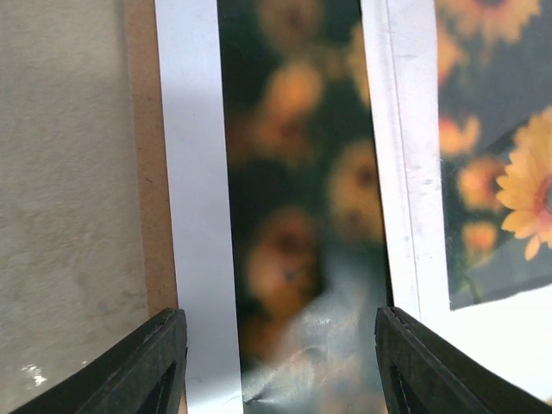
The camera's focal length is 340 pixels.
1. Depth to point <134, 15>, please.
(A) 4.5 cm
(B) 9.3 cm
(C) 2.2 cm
(B) 9.3 cm
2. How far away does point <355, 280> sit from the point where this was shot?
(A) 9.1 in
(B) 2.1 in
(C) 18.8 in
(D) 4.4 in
(D) 4.4 in
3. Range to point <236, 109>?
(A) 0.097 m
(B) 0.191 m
(A) 0.097 m
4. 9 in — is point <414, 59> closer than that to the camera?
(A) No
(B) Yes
(B) Yes
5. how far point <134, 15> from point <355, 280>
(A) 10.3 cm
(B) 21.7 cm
(A) 10.3 cm
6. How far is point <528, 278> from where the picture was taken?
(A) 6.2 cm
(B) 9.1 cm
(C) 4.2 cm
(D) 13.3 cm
(D) 13.3 cm
